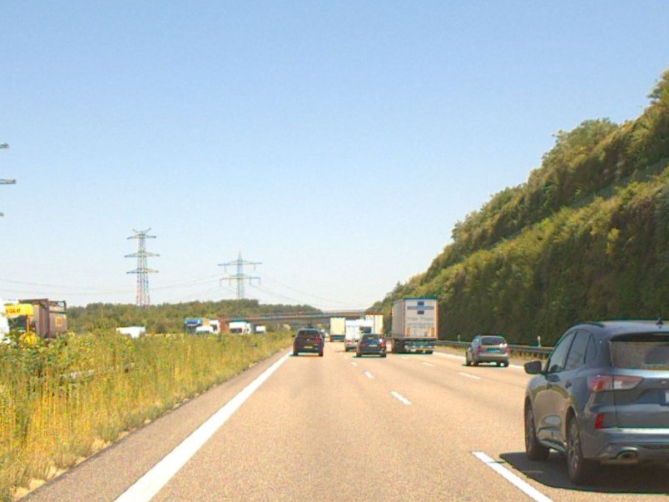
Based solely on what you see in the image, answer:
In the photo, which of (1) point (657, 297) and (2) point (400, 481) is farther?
(1) point (657, 297)

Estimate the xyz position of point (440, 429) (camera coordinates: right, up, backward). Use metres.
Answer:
(1.72, -2.76, -21.69)

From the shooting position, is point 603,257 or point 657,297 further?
point 603,257

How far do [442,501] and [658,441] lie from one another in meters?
2.05

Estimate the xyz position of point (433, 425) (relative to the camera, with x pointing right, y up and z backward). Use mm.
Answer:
(1629, -2761, -22169)

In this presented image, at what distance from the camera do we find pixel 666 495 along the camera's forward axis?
12710 mm

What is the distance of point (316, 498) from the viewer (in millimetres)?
12383

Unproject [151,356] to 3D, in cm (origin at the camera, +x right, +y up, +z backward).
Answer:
(-443, -245, -3259)

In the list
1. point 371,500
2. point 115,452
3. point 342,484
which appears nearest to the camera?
point 371,500

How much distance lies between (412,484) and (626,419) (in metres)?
2.56

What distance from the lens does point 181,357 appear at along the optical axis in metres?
36.9

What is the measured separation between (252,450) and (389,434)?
338 centimetres

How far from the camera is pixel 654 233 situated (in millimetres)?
67626

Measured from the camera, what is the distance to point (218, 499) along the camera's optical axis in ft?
39.9

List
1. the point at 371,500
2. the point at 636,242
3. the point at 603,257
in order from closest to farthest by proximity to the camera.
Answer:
the point at 371,500 → the point at 636,242 → the point at 603,257

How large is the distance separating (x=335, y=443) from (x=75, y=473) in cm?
529

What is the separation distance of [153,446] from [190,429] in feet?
9.02

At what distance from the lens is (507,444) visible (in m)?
18.6

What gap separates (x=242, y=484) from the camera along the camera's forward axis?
13572 mm

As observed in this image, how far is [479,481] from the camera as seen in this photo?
1392 centimetres

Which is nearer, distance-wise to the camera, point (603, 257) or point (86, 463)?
point (86, 463)

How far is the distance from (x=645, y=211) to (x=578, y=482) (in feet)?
189

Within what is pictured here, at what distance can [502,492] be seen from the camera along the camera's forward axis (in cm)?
1303
